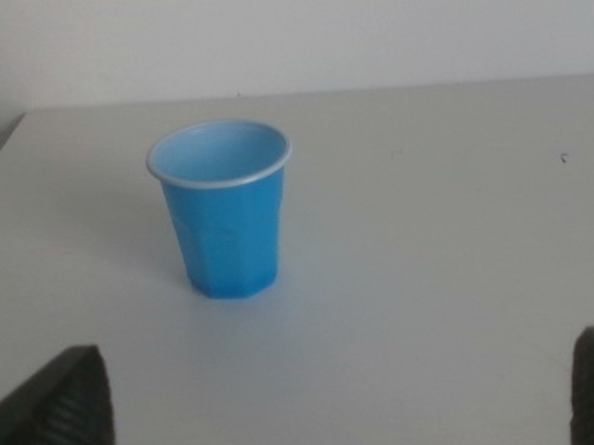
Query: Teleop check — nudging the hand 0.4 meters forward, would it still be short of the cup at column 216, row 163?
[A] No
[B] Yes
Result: A
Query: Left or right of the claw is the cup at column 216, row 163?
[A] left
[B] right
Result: A
